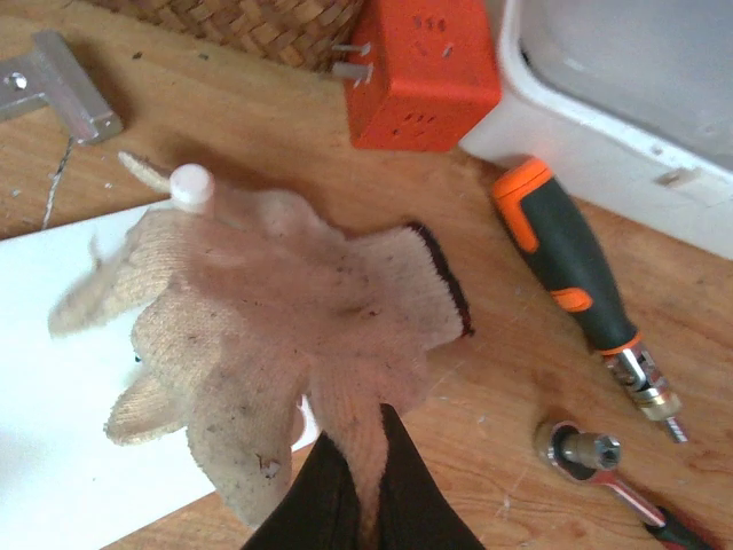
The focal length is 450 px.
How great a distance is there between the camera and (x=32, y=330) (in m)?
0.165

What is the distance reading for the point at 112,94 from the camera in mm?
209

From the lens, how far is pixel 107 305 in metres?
0.156

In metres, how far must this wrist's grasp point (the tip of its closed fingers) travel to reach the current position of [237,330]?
0.053

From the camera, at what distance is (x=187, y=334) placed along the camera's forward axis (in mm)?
127

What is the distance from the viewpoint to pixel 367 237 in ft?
0.741

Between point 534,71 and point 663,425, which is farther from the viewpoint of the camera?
point 663,425

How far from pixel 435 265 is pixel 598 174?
4.91 inches

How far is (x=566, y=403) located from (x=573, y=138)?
147mm

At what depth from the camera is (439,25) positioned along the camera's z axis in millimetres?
207

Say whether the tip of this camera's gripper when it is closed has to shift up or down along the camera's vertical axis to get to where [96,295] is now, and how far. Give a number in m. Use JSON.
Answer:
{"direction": "up", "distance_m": 0.025}

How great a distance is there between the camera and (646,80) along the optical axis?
0.631 feet

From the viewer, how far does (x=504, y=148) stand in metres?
0.251

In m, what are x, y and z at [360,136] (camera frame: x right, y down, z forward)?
(-0.001, -0.071, 0.233)

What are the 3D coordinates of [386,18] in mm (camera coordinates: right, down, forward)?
(11, -112, 195)

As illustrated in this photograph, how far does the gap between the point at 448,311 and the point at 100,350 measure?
147mm

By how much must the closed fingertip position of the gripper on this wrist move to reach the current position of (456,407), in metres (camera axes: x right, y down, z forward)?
(0.048, 0.037, 0.135)

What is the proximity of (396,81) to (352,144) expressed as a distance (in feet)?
0.188

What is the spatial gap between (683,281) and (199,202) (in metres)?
0.322

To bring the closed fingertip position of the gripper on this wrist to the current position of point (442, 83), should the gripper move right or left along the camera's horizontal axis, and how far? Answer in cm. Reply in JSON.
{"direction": "right", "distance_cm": 3.5}

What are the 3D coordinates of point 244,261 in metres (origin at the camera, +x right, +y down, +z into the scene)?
(-0.043, -0.004, 0.160)

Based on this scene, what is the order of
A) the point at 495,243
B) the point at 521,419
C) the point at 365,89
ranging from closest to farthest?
the point at 365,89, the point at 521,419, the point at 495,243

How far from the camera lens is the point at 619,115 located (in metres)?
0.210

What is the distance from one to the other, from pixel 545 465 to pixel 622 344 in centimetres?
7.9

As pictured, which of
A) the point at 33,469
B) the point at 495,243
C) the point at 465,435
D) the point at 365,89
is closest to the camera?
the point at 465,435

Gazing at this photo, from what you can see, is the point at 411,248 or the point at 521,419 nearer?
the point at 411,248

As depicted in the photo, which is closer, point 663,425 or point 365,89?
point 365,89
